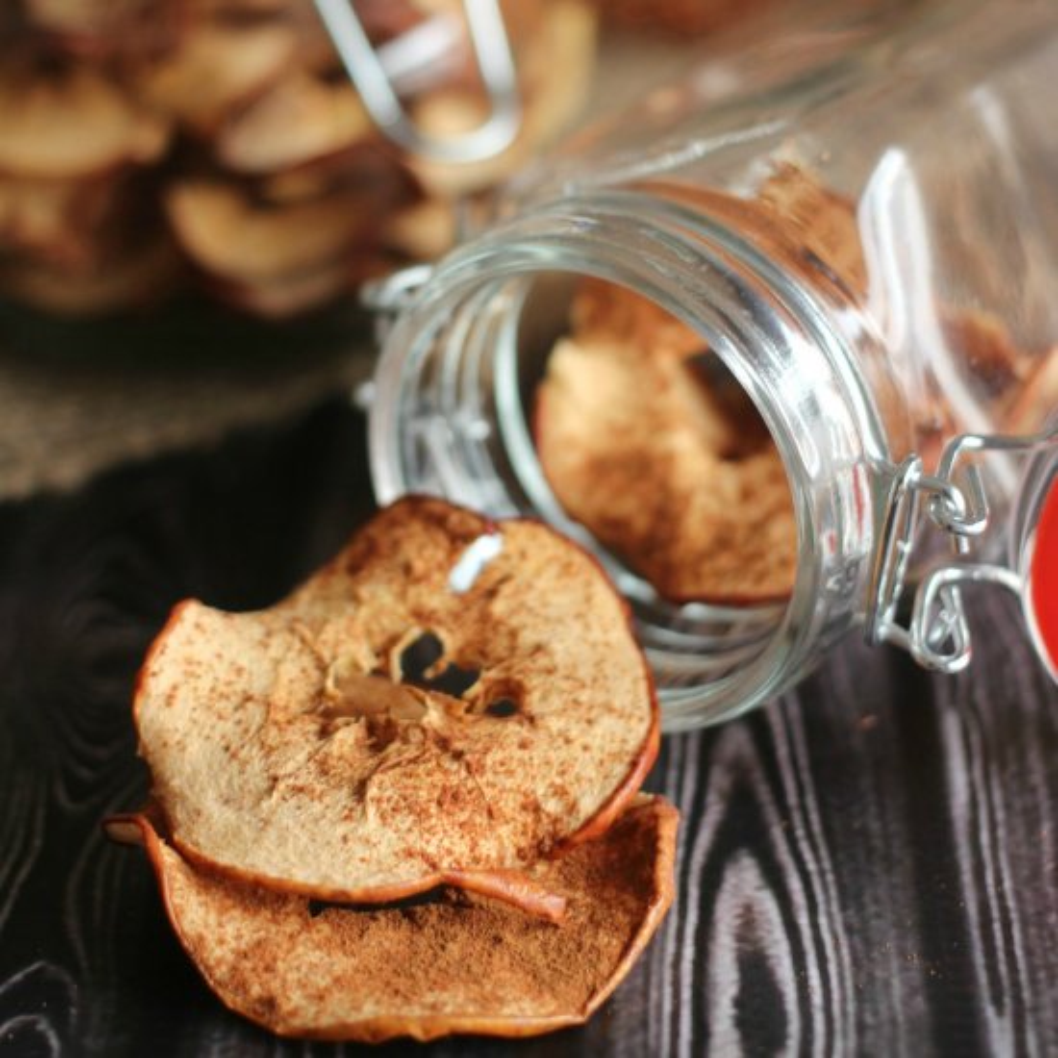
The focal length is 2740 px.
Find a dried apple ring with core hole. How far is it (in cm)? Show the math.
Pixel: (381, 718)
Opposite edges: (151, 768), (643, 660)
Apparent span = √((643 − 151)² + (768 − 660)²) = 504 px
True span ≈ 6.2 cm
Depth = focal length × true span ÷ apparent span = 2740 × 6.2 ÷ 504 = 33.7 cm
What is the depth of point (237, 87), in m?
0.406
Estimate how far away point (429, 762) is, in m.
0.331
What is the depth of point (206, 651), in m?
0.348
